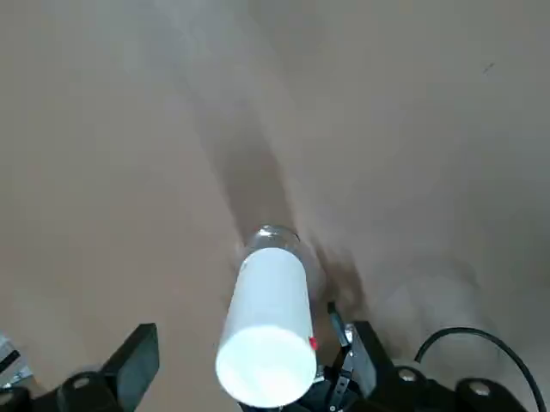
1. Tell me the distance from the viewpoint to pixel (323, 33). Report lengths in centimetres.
approximately 29.9 centimetres
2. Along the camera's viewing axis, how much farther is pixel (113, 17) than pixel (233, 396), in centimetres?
approximately 10.5 centimetres
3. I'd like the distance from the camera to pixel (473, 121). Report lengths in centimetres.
approximately 31.7 centimetres
